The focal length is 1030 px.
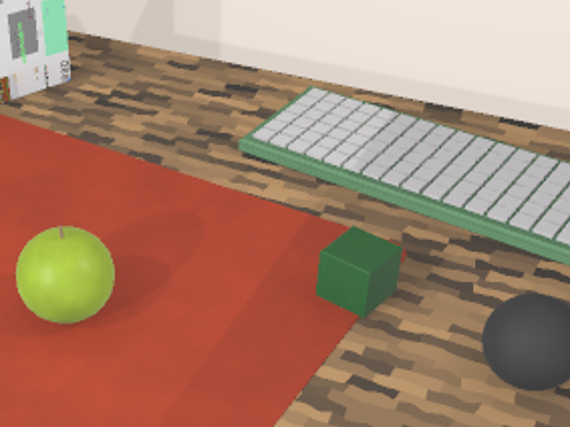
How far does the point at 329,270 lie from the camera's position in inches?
31.70

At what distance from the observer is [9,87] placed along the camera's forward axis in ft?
3.471

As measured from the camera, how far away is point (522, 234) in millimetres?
886

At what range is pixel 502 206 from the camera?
916mm

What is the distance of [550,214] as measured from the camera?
0.907 m

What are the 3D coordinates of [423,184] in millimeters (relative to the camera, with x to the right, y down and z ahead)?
(116, -24, 936)

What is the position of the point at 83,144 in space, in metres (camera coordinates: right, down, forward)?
(-0.196, -0.069, 1.000)

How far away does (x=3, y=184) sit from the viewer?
3.070ft

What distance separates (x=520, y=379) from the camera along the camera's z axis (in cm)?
72.7

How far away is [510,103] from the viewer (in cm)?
122.2

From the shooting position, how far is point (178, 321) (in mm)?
791

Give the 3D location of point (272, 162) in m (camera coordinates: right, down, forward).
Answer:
(-0.013, -0.048, 0.988)
